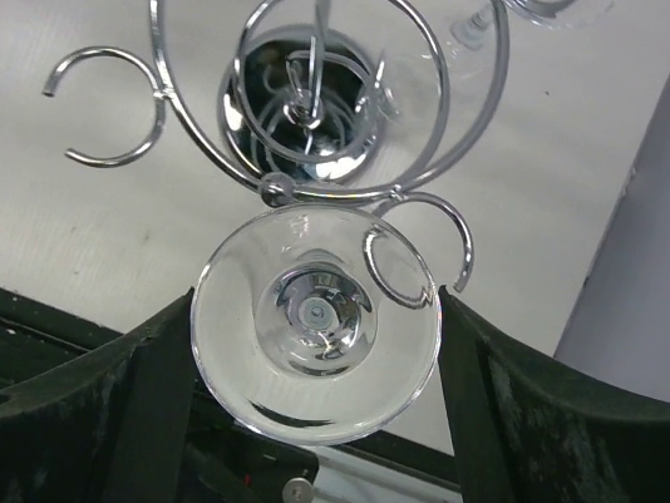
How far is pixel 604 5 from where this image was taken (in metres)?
0.21

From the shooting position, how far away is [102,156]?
0.42 meters

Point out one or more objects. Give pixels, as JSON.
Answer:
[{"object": "clear wine glass", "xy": [314, 321]}]

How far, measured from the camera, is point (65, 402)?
0.08 meters

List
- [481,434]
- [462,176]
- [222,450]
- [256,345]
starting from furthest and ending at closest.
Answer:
[462,176], [222,450], [256,345], [481,434]

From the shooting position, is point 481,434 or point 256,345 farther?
point 256,345

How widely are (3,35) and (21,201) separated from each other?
0.14 metres

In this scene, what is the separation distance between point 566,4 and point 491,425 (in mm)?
198

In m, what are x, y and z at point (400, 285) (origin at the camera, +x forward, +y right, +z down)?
(0.144, 0.019, 0.010)

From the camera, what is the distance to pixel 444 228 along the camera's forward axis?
1.476ft

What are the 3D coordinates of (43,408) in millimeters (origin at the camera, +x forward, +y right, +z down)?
(73, -43, 23)

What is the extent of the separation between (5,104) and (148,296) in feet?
0.66

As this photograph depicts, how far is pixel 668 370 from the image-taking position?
0.38 m

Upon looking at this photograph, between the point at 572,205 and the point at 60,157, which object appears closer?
the point at 60,157

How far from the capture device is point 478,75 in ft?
1.45

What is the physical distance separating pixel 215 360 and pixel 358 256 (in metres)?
0.05

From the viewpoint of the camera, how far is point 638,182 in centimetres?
48.0

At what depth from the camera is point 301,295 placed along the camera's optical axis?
5.88 inches
